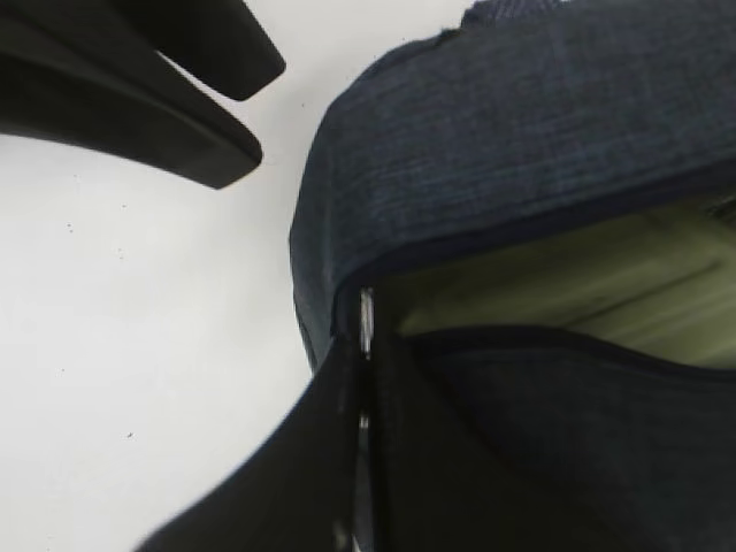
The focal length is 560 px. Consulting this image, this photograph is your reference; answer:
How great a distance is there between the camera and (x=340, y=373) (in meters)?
0.098

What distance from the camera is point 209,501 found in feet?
0.213

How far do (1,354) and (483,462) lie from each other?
31.7 centimetres

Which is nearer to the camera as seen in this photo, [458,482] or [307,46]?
[458,482]

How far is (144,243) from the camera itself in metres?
0.336

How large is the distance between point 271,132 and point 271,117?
0.49 inches

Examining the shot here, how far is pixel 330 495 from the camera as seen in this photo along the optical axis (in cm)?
6.6

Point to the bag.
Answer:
[518, 128]

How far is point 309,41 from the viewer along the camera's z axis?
40.7 cm

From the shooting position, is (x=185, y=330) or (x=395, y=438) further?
(x=185, y=330)

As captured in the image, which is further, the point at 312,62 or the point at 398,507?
the point at 312,62

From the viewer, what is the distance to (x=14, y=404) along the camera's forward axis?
0.294 metres

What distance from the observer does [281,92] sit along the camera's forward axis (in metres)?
0.386

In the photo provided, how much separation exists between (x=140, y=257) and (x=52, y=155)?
10.2 centimetres

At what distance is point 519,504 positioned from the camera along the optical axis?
0.209 ft

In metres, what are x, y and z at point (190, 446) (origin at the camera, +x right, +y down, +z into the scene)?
(-0.090, 0.095, 0.283)

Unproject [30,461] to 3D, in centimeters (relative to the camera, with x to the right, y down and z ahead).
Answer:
(-16.8, 10.2, 28.1)
